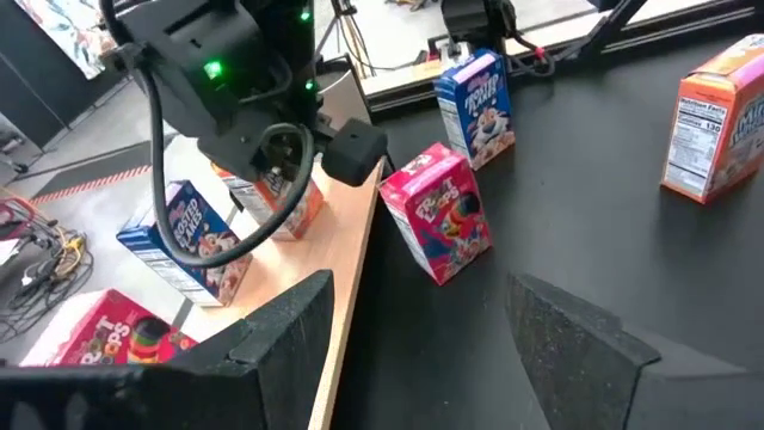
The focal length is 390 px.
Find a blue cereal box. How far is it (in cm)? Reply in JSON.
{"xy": [470, 85], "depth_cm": 42.7}
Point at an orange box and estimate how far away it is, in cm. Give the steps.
Location: (718, 135)
Edges: (705, 202), (735, 43)
Size in the image = sqrt((735 - 705)^2 + (202 - 43)^2) = 162 px
Real size: about 13.2 cm
Distance from the camera = focal length * real size / size in the image = 390 * 13.2 / 162 = 31.8 cm
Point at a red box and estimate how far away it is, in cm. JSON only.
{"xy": [431, 195], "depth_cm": 33.0}
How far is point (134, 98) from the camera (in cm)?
471.9
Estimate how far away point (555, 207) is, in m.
0.413
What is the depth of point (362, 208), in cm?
45.3
